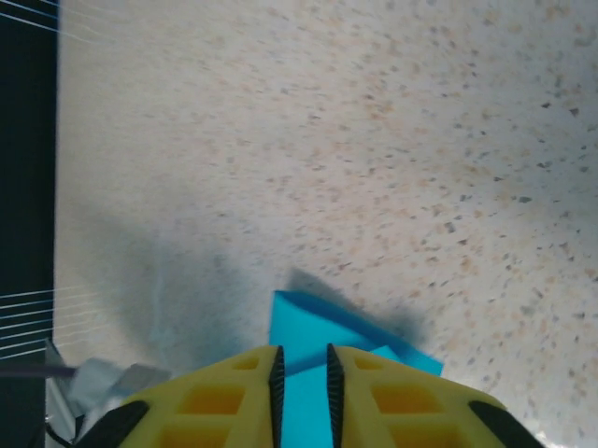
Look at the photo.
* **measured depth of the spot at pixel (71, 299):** 53.5 cm.
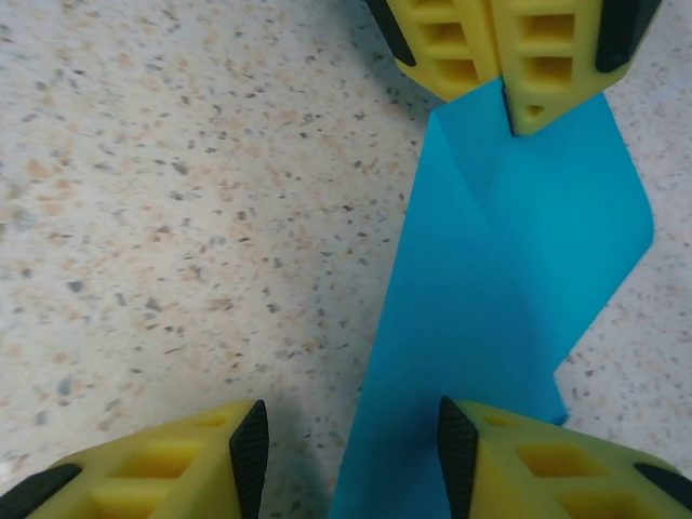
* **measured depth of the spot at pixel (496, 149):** 11.2 cm.
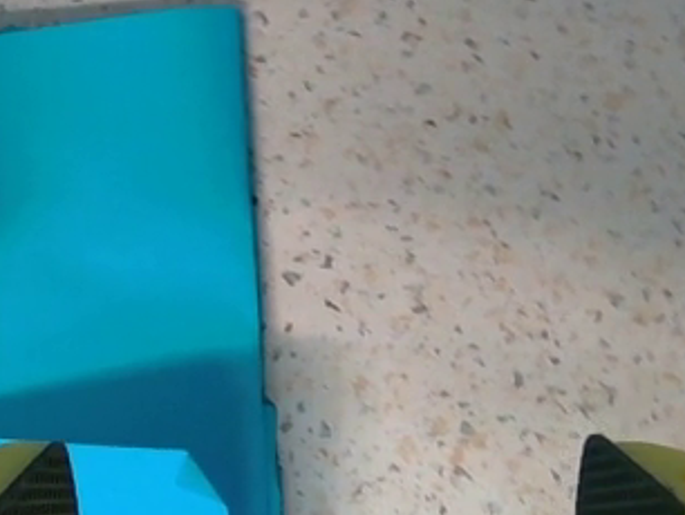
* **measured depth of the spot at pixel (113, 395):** 20.4 cm.
